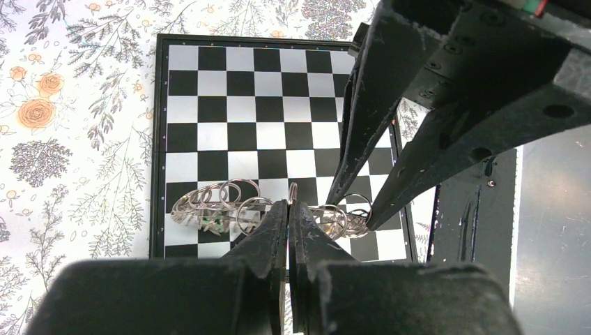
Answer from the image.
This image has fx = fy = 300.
camera-to-surface at (467, 228) minus camera-to-surface at (574, 58)? A rough figure will do. Tell me briefly.
Estimated 34 cm.
Find the depth of the surface at (509, 67). A rough figure will do. Tell me briefly.
It's roughly 10 cm from the lens.
which is deeper the surface at (433, 206) or the surface at (113, 172)
Tell me briefly.
The surface at (433, 206) is farther.
At what distance from the camera does the surface at (92, 60) appear? A rough figure will do. Tell me briefly.
38 cm from the camera.
Distance of the surface at (518, 239) from the lens? A rough figure will do. Tell me briefly.
About 42 cm from the camera.
Distance, the surface at (433, 206) to the surface at (574, 58)? A rough figure will do. Tell me briefly.
About 37 cm, straight-line.
